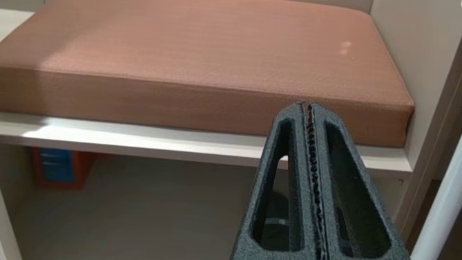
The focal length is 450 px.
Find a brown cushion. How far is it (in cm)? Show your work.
Pixel: (192, 49)
Edges: (1, 42), (402, 78)
Size in pixels = sqrt((402 - 1)**2 + (78 - 42)**2) = 403 px
Real size ~ 65.8 cm
Depth = focal length * real size / size in pixels = 450 * 65.8 / 403 = 73.5 cm
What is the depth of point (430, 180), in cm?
70.5
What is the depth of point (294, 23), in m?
0.904
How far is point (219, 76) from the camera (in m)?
0.696
